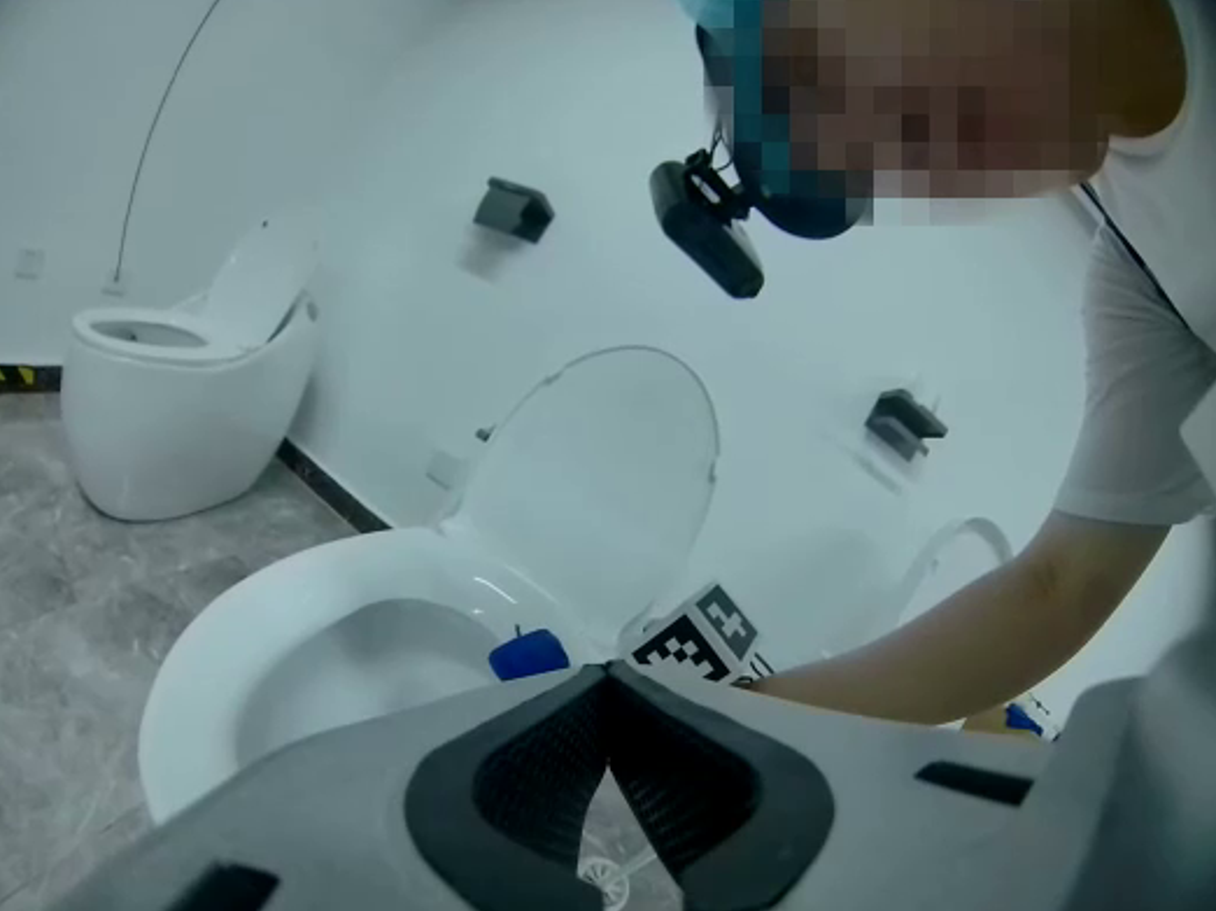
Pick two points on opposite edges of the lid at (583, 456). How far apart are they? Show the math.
Real size ~ 33.8 cm
Edge pixels: (521, 406), (692, 542)
Size in the image = sqrt((692 - 521)**2 + (542 - 406)**2) = 218 px
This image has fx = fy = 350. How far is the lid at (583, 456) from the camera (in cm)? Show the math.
Depth = focal length * real size / size in the image = 350 * 33.8 / 218 = 54.3 cm
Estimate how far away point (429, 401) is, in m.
0.920
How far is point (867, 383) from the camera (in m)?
0.726
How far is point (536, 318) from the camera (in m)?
0.842
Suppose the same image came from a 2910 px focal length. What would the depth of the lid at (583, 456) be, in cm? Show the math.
Depth = focal length * real size / size in the image = 2910 * 33.8 / 218 = 451.2 cm
